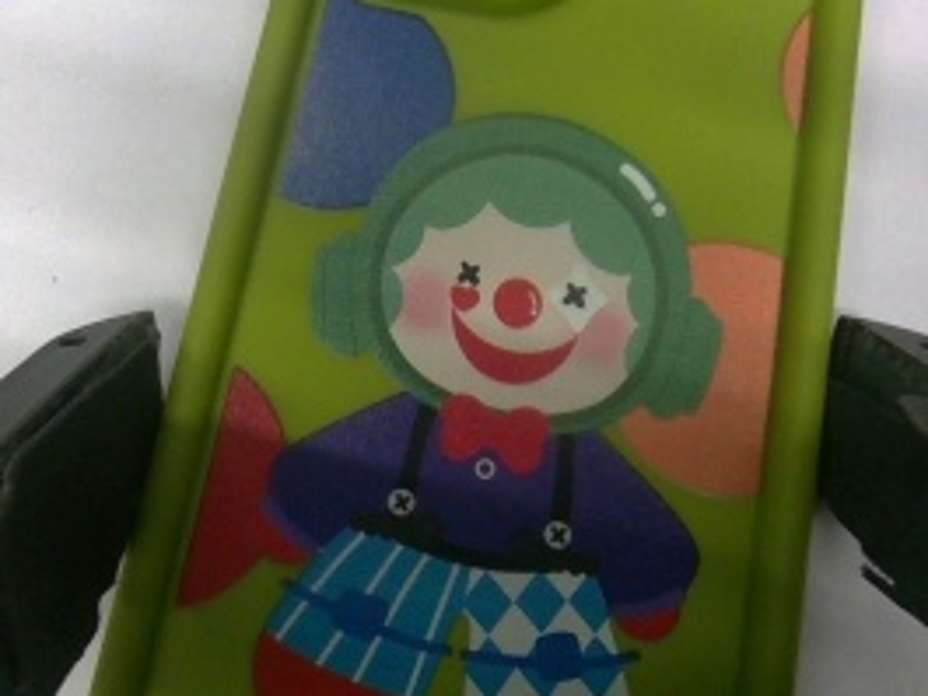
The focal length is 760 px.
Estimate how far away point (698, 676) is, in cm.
8.5
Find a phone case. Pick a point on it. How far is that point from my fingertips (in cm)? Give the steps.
Where the fingertips would meet: at (468, 372), depth ~ 11.2 cm
Phone case: at (478, 515), depth ~ 8.8 cm
Forward = object depth - fingertip depth = 8.8 - 11.2 = -2.4 cm
Right of the fingertips ~ -0.1 cm
Down from the fingertips ~ 1.5 cm
Total distance = sqrt(forward**2 + right**2 + down**2) = sqrt((-2.4)**2 + (-0.1)**2 + 1.5**2) = 2.8 cm
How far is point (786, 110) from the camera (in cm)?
9.8
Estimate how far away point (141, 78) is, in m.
0.110
